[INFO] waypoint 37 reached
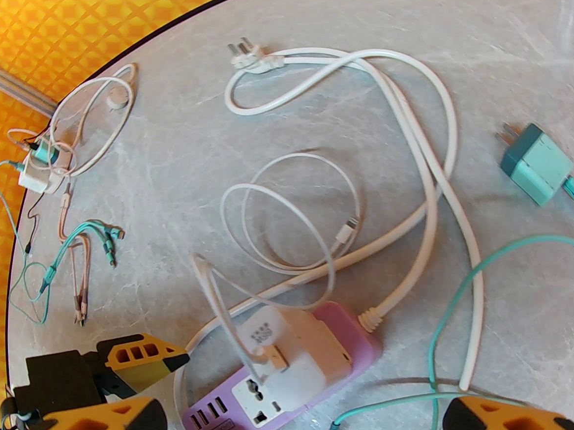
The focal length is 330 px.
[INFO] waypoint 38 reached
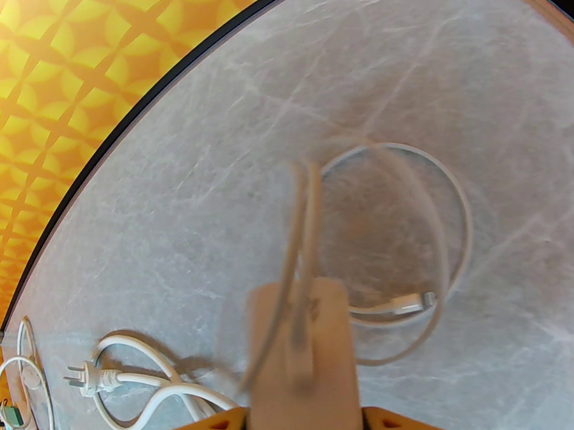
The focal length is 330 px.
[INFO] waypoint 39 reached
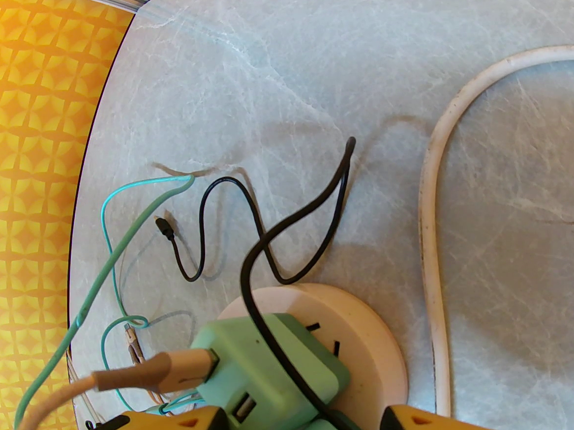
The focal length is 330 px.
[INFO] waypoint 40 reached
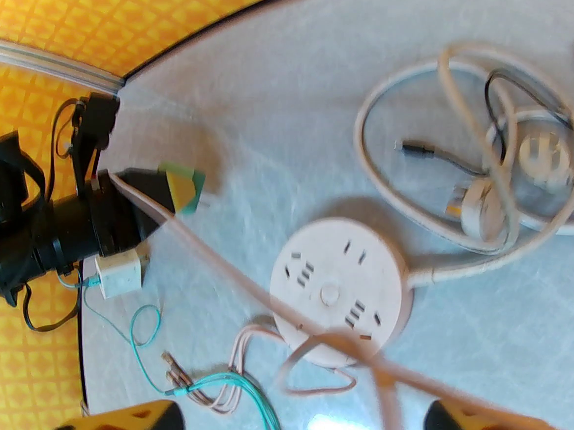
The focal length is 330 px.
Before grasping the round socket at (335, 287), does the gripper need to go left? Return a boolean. False
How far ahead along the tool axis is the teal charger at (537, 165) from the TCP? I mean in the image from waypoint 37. 113 mm
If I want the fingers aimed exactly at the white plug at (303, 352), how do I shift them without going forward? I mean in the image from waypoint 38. 1 mm to the left, 19 mm up
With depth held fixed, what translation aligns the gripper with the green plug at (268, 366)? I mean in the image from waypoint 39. 12 mm to the left, 3 mm up
